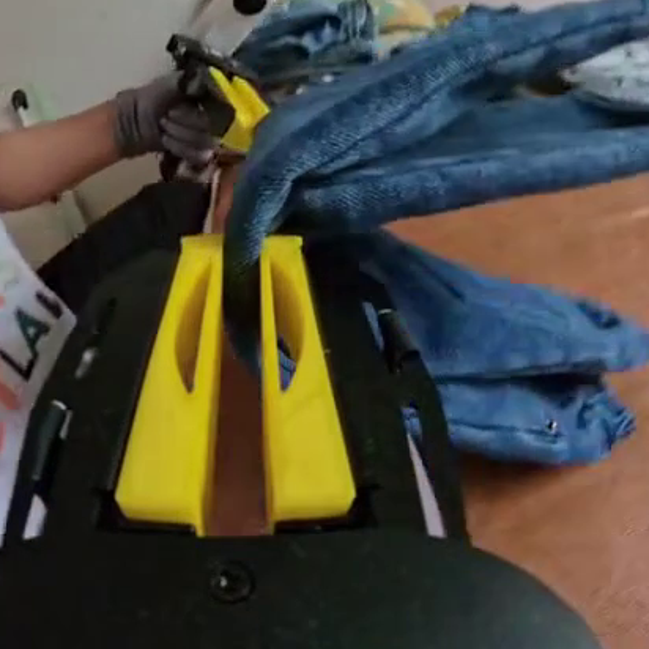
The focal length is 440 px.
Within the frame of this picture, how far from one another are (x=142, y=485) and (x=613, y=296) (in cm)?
53.4

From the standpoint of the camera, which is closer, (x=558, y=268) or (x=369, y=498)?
(x=369, y=498)

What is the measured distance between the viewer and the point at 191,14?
114.6 cm

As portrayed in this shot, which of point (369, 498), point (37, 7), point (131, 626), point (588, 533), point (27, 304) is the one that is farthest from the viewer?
point (37, 7)

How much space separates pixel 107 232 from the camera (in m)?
0.666

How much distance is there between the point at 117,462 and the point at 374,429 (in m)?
0.043

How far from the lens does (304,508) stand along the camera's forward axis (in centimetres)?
6.7

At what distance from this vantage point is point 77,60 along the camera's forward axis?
1.178 meters

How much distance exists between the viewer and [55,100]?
4.131 feet

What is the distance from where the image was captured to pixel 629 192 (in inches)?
22.69

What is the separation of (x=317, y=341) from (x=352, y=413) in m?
0.017

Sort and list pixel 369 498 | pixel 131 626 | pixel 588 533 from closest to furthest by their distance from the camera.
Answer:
pixel 131 626 < pixel 369 498 < pixel 588 533

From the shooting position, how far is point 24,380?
397 millimetres

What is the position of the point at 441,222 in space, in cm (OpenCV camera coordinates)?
(15.9, -13.1, 57.5)

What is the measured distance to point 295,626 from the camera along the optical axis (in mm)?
48

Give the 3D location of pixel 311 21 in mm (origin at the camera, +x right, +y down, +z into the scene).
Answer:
(-10, -496, 623)

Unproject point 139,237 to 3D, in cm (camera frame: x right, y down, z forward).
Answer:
(-29.5, -13.5, 65.8)

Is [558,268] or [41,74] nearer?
[558,268]

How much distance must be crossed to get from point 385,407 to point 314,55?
725 mm

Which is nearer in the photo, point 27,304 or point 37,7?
point 27,304

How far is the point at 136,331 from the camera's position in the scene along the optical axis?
0.084 m

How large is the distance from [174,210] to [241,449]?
0.468 metres

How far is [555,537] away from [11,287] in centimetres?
55.6
